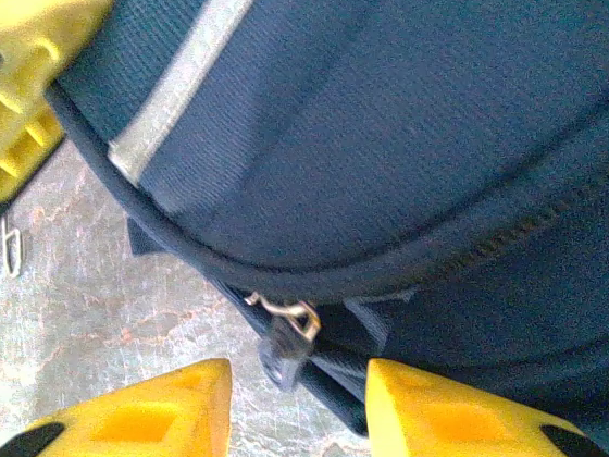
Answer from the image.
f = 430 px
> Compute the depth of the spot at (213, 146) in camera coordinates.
0.083 m
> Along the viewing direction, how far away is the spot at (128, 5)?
0.087 m
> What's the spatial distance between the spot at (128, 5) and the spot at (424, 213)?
0.074 m
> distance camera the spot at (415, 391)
0.076 m
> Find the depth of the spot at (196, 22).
0.080 m
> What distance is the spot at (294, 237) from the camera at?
0.081 m
